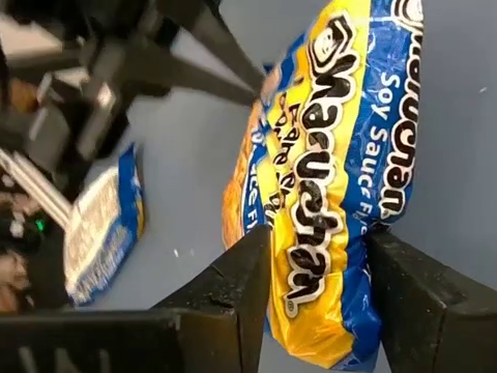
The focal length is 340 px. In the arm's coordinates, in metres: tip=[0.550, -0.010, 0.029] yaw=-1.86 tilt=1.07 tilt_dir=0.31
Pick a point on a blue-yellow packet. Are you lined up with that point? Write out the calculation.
Blue-yellow packet: pixel (324, 165)
Where the gripper would land, going straight down: (325, 243)
Error right in the picture ≈ 0.017 m
Error up in the picture ≈ 0.014 m
Picture right, in the arm's axes = (cos(yaw), sin(yaw)) = (cos(-1.86), sin(-1.86)) = (-0.285, -0.958)
Picture up, in the arm's axes = (-sin(yaw), cos(yaw)) = (0.958, -0.285)
Move = error right × picture right + error up × picture up = 0.017 × (-0.285, -0.958) + 0.014 × (0.958, -0.285) = (0.009, -0.020) m
Goal = tip + move = (0.550, -0.010) + (0.009, -0.020) = (0.559, -0.030) m
Length of the move = √(0.009² + (-0.020)²) = 0.022 m
Lined up (within 0.02 m)? 0.022 ≥ 0.02, so no
